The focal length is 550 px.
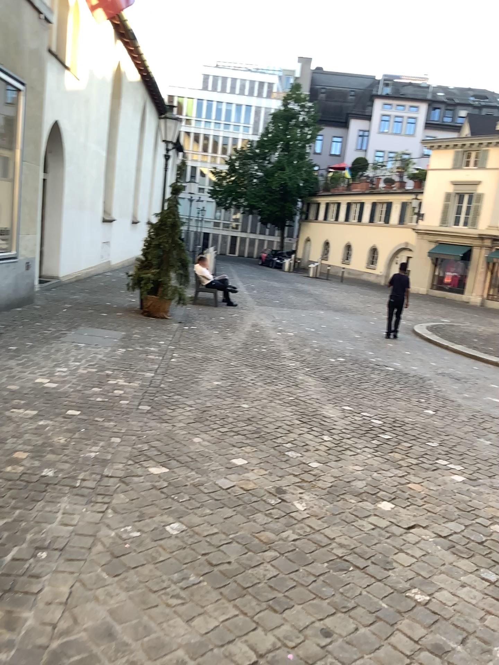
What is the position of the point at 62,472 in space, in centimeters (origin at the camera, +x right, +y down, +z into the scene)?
(-111, 88, 329)

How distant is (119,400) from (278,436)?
149 centimetres

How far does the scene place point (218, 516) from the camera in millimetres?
2955

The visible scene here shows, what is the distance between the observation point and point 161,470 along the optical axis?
3508 millimetres

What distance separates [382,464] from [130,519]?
1.99 m

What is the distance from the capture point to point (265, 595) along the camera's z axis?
230 cm

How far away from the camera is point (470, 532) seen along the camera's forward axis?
3072 mm

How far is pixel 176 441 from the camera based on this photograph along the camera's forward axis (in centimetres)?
407

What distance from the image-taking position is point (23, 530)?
8.54ft

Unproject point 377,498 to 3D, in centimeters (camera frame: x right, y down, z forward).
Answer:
(79, 107, 342)

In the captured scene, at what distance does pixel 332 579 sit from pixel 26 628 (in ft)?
4.19

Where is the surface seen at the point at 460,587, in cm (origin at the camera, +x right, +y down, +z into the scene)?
(96, 119, 252)

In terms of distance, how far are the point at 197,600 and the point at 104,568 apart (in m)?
0.44

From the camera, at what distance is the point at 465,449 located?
4625mm

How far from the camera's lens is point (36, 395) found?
4.78 m

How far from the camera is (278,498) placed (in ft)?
10.7
